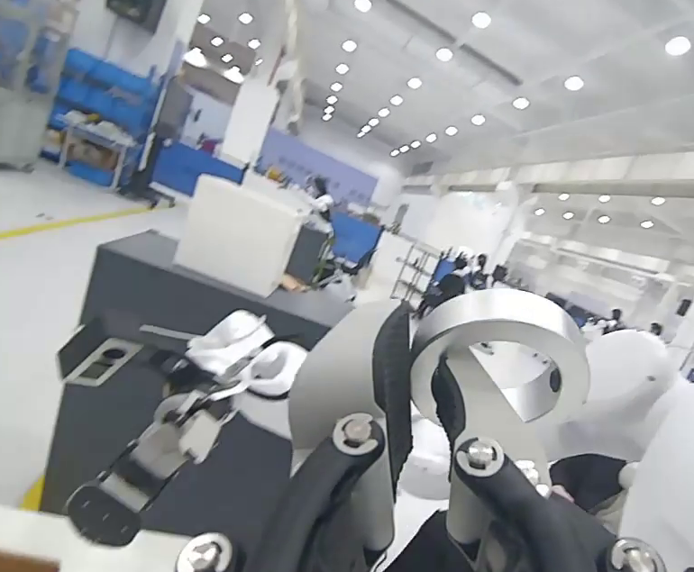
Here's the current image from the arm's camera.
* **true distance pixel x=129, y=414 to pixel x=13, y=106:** 550 cm.
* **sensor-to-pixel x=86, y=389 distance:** 117 cm.
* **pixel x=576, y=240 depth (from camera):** 649 cm.
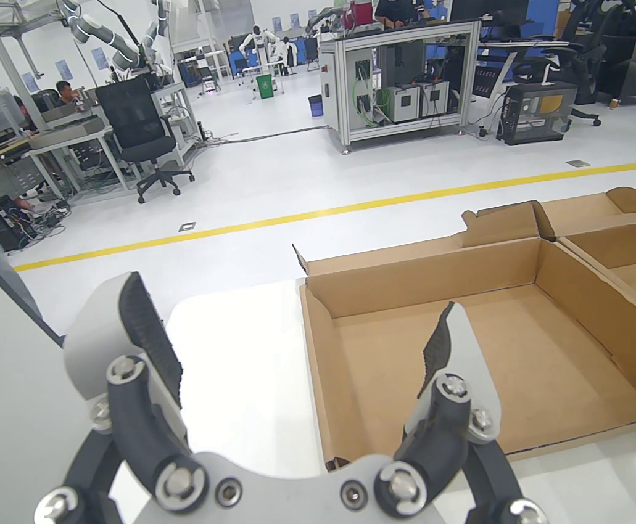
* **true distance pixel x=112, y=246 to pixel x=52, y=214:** 144 cm.
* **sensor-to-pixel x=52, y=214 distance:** 285 cm.
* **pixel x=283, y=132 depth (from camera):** 382 cm.
